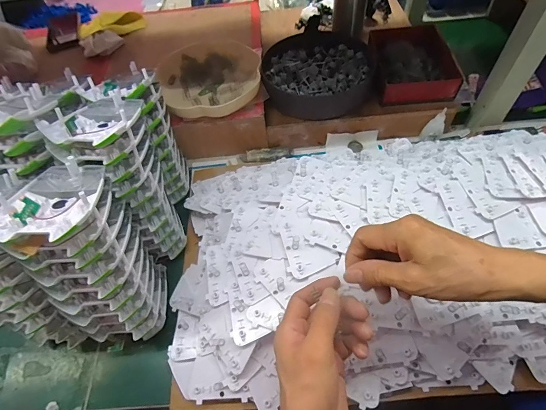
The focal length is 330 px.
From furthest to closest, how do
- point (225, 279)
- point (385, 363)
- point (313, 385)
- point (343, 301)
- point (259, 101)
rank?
1. point (259, 101)
2. point (225, 279)
3. point (385, 363)
4. point (343, 301)
5. point (313, 385)

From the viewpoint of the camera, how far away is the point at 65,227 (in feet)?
1.045

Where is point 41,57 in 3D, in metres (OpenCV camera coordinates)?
(-0.537, -0.342, 0.762)

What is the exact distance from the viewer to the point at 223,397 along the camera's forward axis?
402 mm

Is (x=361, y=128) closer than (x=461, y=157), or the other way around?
(x=461, y=157)

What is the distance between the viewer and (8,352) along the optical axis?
48.0 cm

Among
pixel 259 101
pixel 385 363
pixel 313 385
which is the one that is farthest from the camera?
pixel 259 101

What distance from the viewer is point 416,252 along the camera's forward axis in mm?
275

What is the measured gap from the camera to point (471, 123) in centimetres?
61.6

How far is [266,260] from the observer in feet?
1.405

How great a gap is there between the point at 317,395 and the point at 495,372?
0.881ft

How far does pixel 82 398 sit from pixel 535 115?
0.904 metres

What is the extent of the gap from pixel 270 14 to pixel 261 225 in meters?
0.647

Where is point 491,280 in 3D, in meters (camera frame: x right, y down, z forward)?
(0.168, 0.058, 0.253)

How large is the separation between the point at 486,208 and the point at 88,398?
572 mm

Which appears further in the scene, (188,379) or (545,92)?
(545,92)

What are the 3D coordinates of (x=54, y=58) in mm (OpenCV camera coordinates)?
(-504, -336, 755)

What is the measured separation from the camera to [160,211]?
1.614 ft

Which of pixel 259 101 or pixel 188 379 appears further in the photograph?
pixel 259 101

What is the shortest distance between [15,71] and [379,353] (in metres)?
0.849

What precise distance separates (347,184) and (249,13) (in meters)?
0.551

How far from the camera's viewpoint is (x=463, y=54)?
0.886 m

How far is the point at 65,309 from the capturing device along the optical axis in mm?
387
